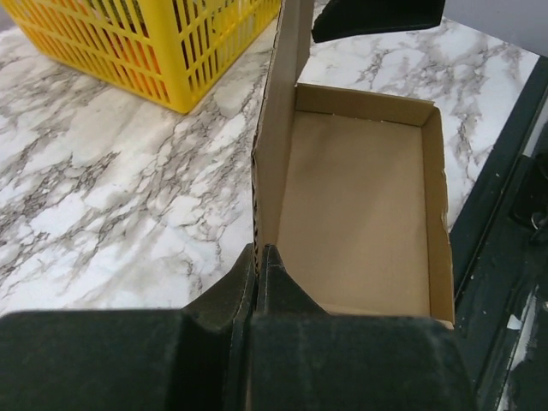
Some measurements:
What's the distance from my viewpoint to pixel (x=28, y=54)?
49.3 cm.
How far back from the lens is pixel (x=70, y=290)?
32.6 cm.
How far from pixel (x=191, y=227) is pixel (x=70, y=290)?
13.1 cm.
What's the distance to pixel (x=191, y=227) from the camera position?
36.6 cm.
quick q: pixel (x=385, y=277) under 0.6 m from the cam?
Yes.
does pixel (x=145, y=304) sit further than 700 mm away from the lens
No.
